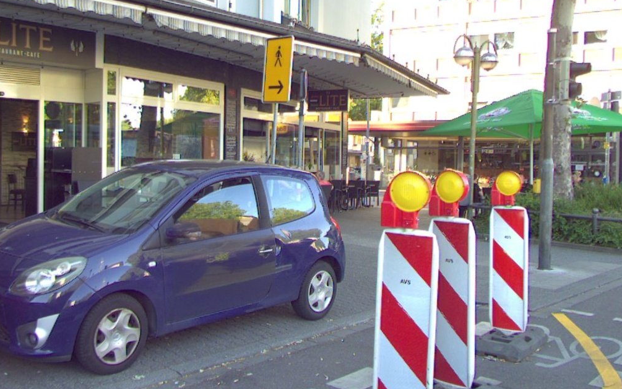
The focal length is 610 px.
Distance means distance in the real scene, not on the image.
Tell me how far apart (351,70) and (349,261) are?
828cm

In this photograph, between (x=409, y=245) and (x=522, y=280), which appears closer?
(x=522, y=280)

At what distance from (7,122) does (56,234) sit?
12570 mm

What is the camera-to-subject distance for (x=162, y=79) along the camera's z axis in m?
11.7

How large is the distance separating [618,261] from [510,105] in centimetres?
667

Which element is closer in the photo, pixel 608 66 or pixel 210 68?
pixel 210 68

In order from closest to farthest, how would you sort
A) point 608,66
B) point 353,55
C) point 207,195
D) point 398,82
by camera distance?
point 207,195 < point 353,55 < point 398,82 < point 608,66

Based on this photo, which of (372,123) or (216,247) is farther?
(372,123)

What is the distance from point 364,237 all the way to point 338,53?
3480 millimetres

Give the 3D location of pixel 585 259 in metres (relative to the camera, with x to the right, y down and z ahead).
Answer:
(4.11, 0.94, 10.21)

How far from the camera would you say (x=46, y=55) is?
9.56 meters

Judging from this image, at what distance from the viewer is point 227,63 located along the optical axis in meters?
13.6

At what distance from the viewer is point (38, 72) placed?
10221mm

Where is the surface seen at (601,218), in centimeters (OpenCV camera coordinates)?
(502, 39, 1176)

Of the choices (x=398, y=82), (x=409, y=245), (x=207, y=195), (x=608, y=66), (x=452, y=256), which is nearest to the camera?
(x=207, y=195)

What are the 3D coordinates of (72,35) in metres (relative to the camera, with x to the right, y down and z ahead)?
(-4.06, -2.60, 9.92)

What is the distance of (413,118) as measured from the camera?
33386 millimetres

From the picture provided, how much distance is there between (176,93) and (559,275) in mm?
7438

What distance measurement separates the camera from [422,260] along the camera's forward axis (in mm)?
9615

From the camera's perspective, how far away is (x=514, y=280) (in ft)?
27.6

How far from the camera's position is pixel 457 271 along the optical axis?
896cm

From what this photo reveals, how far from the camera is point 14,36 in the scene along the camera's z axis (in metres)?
9.15

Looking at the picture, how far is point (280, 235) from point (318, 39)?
689cm
